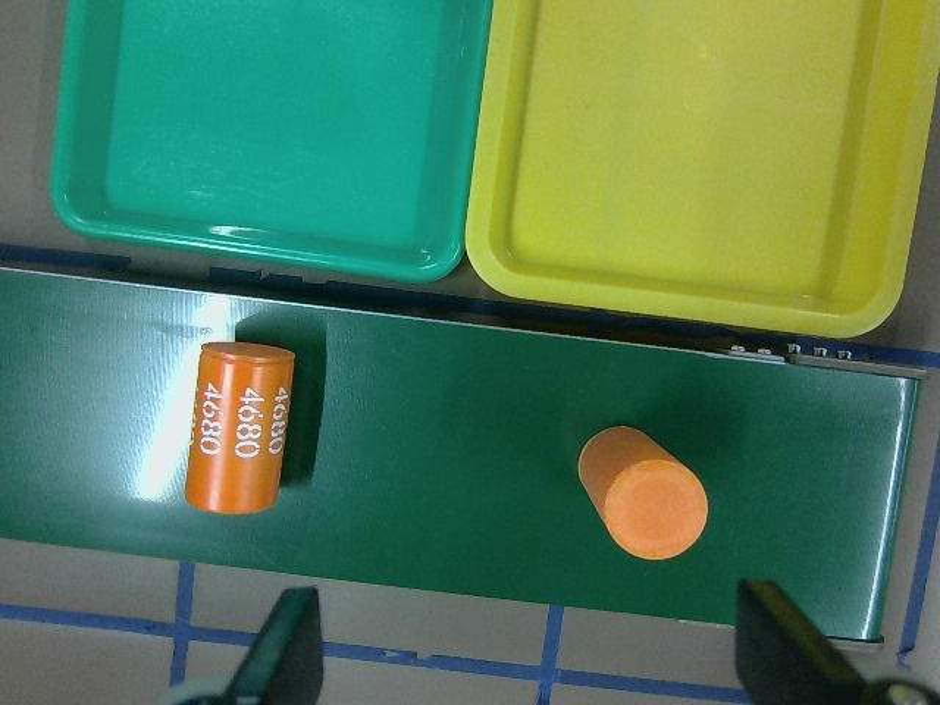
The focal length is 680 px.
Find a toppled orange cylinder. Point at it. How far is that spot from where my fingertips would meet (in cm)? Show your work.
Where the fingertips would meet: at (524, 603), depth ≈ 16.0 cm
Toppled orange cylinder: at (651, 500), depth ≈ 30.5 cm
Ahead = object depth - fingertip depth = 30.5 - 16.0 = 14.5 cm
Right of the fingertips ≈ 6.7 cm
Down from the fingertips ≈ 0.8 cm
Total distance = √(ahead² + right² + down²) = √(14.5² + 6.7² + 0.8²) = 16.0 cm
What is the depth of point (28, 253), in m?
0.434
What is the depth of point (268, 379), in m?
0.350
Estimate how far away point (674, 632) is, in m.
0.451
